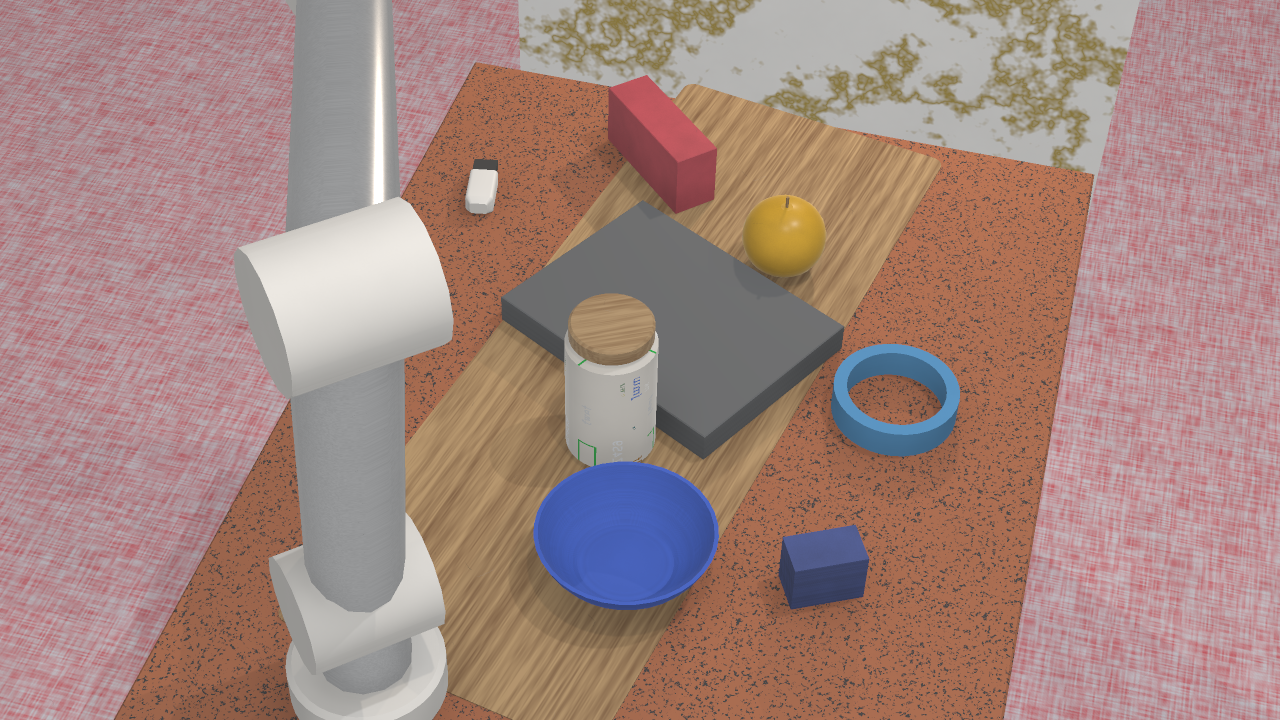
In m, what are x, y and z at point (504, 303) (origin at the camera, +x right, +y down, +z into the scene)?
(-0.107, -0.045, 1.552)

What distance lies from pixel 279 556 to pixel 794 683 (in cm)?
36.0

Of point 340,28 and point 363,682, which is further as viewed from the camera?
point 363,682

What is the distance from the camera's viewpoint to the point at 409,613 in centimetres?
122.1

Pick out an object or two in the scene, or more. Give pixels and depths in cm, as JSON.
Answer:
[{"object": "block", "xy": [662, 144], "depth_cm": 163.7}, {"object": "bowl", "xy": [626, 535], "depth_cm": 140.9}]

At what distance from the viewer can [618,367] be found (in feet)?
4.523

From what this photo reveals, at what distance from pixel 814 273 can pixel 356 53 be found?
0.564m

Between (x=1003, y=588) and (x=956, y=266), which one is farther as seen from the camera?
(x=956, y=266)

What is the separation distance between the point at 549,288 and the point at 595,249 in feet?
0.194

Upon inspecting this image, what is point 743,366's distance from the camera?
1500 millimetres

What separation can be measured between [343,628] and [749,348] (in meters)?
0.446

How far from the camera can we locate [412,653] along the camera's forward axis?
1.294 m

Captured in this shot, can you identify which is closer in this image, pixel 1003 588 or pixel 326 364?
pixel 326 364

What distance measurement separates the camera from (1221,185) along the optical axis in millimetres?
2792

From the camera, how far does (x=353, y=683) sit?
49.76 inches

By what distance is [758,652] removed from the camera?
1.344m

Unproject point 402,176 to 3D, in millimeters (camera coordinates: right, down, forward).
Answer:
(-337, -260, 2773)

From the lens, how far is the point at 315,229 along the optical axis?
983mm
